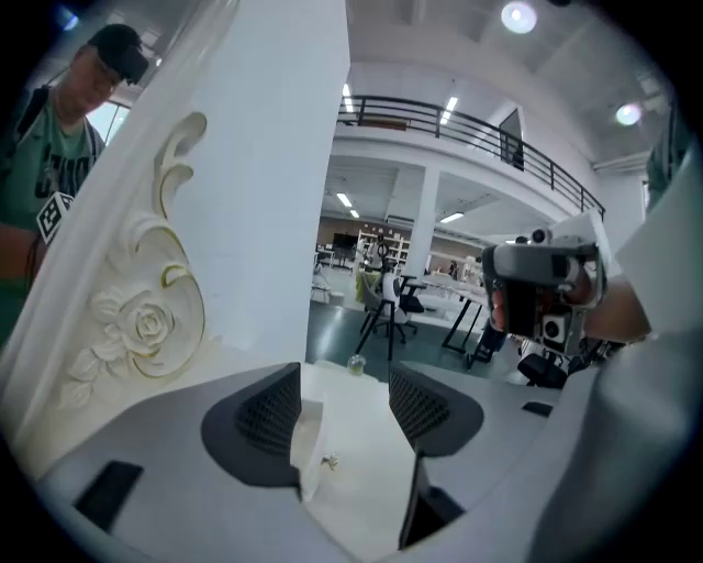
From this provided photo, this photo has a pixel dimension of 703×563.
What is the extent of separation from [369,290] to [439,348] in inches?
47.65

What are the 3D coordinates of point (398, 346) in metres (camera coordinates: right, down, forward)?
(0.552, 0.723, 1.717)

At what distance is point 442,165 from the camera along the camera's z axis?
1863 mm

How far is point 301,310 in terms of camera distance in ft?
2.300

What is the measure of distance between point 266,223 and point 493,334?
232.1cm

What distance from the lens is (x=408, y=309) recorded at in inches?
70.95

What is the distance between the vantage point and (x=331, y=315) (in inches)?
91.90

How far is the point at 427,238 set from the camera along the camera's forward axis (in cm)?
214.1

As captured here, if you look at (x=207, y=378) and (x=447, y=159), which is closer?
(x=207, y=378)

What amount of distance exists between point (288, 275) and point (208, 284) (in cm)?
30.1

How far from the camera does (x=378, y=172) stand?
260.9 centimetres

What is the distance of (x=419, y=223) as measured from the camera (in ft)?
6.930

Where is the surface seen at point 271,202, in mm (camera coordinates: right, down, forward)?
(-172, -178, 334)

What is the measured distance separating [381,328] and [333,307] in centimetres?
89.1

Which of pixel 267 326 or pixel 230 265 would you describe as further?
pixel 267 326

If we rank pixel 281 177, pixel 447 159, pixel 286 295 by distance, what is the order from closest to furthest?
1. pixel 281 177
2. pixel 286 295
3. pixel 447 159

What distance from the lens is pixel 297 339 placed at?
0.702 meters

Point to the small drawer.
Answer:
[311,422]
